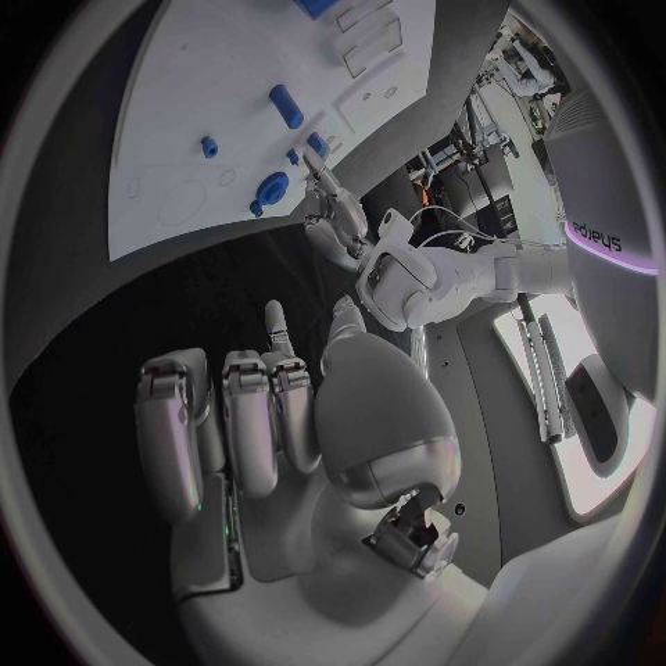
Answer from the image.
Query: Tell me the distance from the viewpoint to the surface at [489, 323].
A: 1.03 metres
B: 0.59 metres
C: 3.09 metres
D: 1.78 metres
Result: D
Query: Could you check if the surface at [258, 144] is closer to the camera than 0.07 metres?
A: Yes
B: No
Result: B
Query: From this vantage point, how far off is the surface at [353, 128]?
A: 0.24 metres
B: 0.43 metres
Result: A
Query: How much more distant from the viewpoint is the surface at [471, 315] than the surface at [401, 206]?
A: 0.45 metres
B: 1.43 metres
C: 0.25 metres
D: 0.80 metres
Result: D
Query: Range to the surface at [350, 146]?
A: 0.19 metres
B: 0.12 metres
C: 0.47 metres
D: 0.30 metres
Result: D
